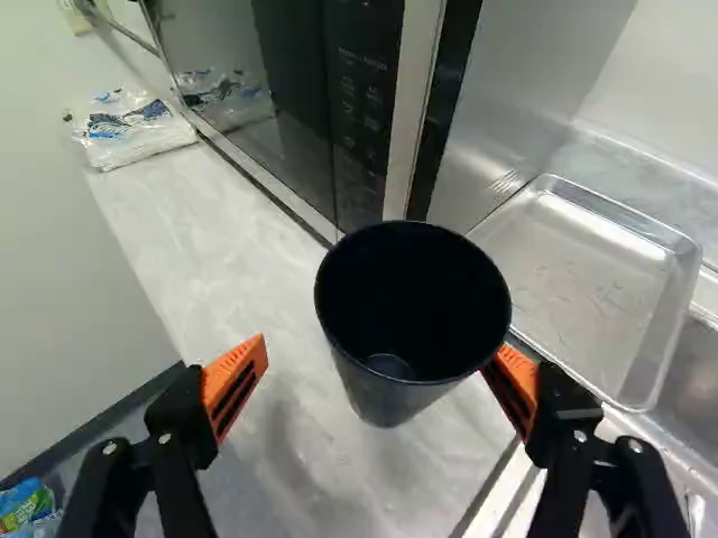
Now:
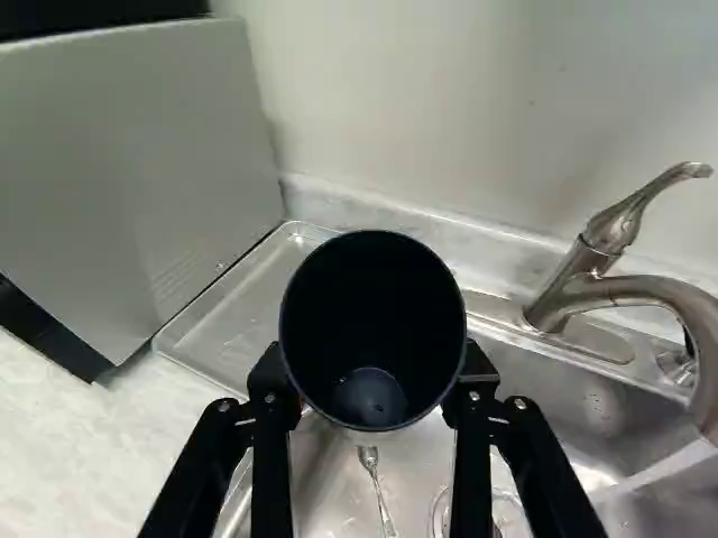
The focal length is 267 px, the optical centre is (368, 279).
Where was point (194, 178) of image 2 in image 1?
[556, 88]
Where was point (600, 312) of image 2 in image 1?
out of view
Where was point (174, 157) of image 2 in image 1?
[569, 52]
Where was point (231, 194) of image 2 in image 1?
[551, 121]
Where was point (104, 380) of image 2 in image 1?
hidden
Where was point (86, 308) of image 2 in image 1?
[441, 207]
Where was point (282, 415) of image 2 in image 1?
on the gripper
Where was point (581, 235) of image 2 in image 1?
out of view
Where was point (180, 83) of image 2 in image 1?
out of view
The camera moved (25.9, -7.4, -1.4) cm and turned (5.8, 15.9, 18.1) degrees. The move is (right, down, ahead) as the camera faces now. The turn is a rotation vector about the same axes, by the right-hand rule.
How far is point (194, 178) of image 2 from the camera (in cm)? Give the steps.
Match in image 1: (556, 88)
Lens distortion: small
Corrected for the turn = (556, 88) rotated by (-5.8, -15.9, -18.1) degrees = (404, 114)
Disparity in x = 404 - 194 = 210 px
Pixels from centre = 404 - 368 = 36 px
Depth = (focal length · move right - pixels from centre · move ahead) / disparity = (267 · 25.9 - 36 · (-1.4)) / 210 = (6915.3 - (-50.4)) / 210 = 6965.7 / 210 = 33.2 cm
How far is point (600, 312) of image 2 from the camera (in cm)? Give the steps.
Match in image 1: out of view, so can't triangulate
Depth by eye ≈ 42.0 cm
